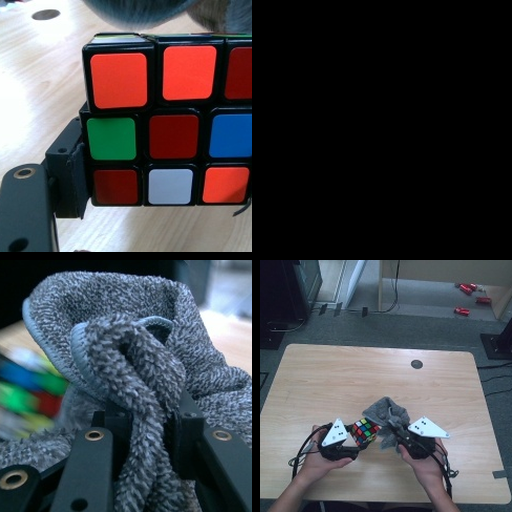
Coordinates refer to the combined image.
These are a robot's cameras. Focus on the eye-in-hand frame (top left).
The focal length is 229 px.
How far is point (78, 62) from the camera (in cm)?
29.3
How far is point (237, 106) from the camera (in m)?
0.075
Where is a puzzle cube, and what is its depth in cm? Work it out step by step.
Position in the image: (177, 123)
Endpoints: (182, 35), (182, 205)
Size in pixels = 205 - 35 = 170 px
Actual size ≈ 6.1 cm
Distance = focal length * actual size / size in pixels = 229 * 6.1 / 170 = 8.2 cm
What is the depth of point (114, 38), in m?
0.075
